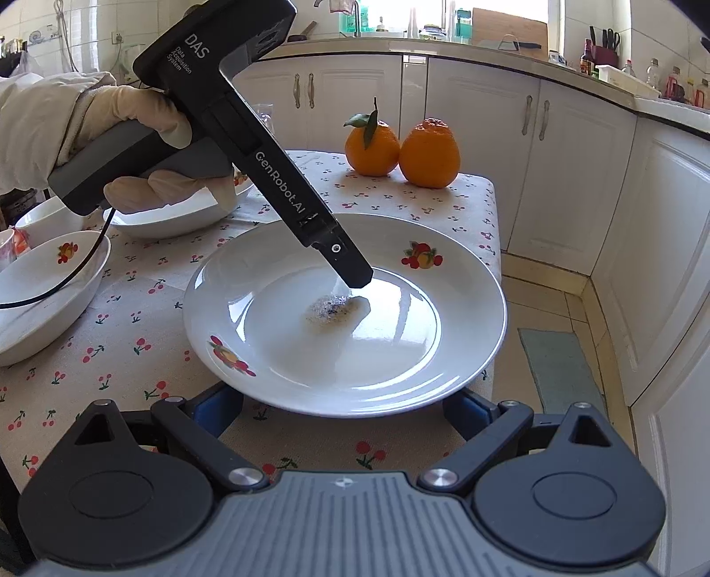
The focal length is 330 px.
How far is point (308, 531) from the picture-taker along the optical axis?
4.3 cm

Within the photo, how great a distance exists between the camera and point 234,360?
136 mm

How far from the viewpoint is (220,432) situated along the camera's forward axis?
109mm

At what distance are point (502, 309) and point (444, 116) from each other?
3.489ft

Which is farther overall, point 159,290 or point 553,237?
point 553,237

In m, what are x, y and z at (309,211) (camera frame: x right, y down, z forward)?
(-0.016, -0.042, 0.146)

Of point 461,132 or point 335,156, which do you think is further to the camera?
point 461,132

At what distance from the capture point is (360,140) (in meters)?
0.40

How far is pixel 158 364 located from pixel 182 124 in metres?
0.13

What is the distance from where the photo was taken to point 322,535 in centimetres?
4.2

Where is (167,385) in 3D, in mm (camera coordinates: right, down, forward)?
(-97, 44, 160)

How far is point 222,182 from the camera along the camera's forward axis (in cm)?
16.8

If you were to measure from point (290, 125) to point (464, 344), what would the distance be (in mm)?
1293

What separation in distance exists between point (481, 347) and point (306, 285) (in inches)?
4.26

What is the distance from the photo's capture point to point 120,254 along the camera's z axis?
0.27 meters

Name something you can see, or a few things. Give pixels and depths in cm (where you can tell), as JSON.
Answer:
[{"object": "plate", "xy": [346, 310], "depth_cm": 18.1}, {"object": "bowls", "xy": [35, 270]}]

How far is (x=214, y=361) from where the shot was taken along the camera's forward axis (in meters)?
0.12

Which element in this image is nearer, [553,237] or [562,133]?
[562,133]
